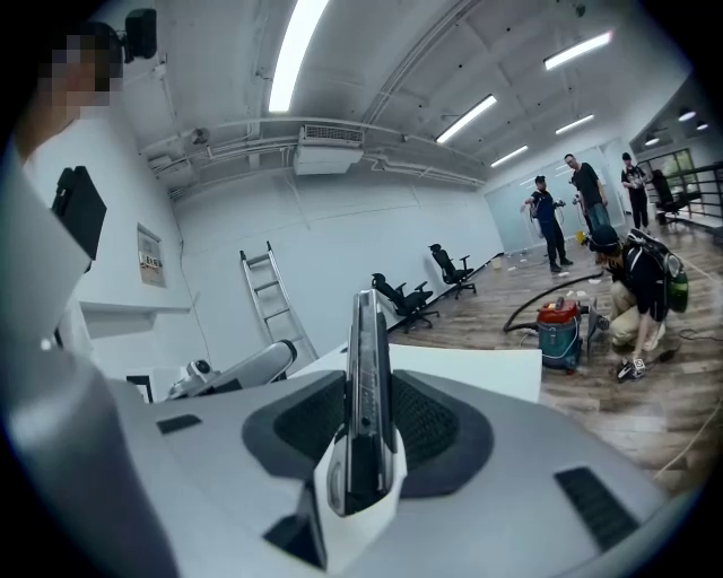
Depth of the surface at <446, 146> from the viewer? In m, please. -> Around 2.78 metres.
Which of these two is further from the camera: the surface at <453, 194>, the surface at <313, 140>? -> That's the surface at <453, 194>.
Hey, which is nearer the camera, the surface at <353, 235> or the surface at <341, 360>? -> The surface at <341, 360> is closest.
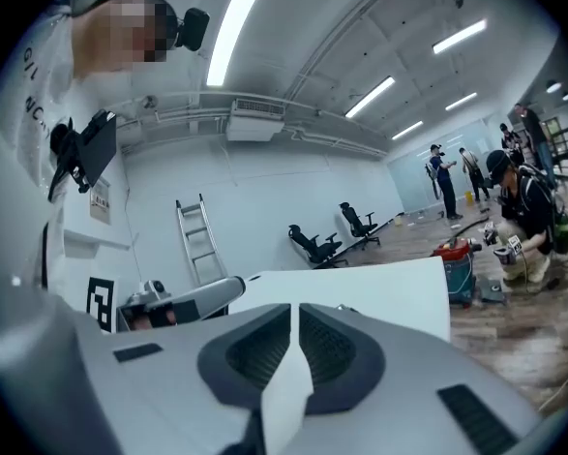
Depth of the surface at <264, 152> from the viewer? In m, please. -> Around 2.92 metres.
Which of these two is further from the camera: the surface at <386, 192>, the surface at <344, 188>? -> That's the surface at <386, 192>.
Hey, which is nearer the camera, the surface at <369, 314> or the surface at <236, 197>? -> The surface at <369, 314> is closest.
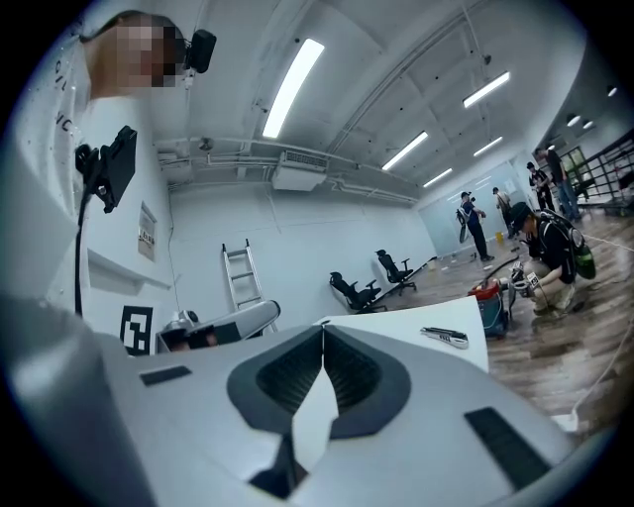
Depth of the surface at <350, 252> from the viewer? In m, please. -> Around 3.39 metres.
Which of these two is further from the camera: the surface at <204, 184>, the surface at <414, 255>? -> That's the surface at <414, 255>.
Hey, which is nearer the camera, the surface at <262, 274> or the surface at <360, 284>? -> The surface at <262, 274> is closest.
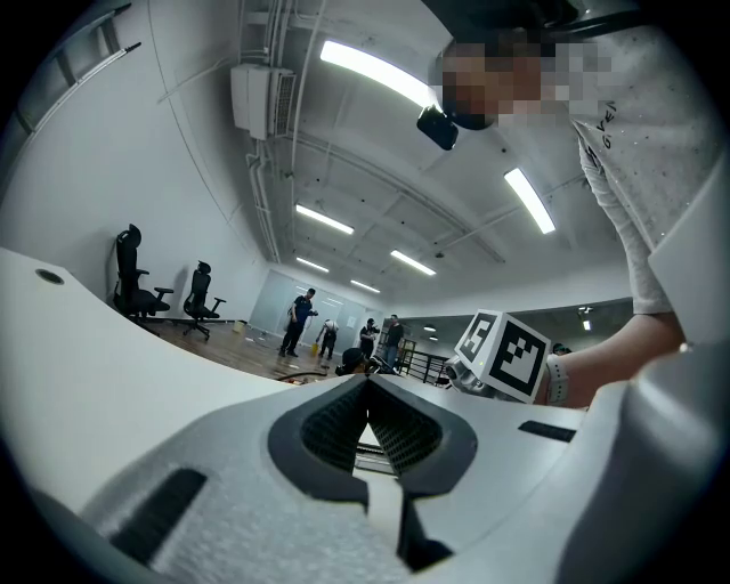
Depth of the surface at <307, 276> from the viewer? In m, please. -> Around 6.11 metres.
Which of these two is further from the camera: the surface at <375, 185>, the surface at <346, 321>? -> That's the surface at <346, 321>.
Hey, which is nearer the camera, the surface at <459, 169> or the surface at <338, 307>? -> The surface at <459, 169> is closest.
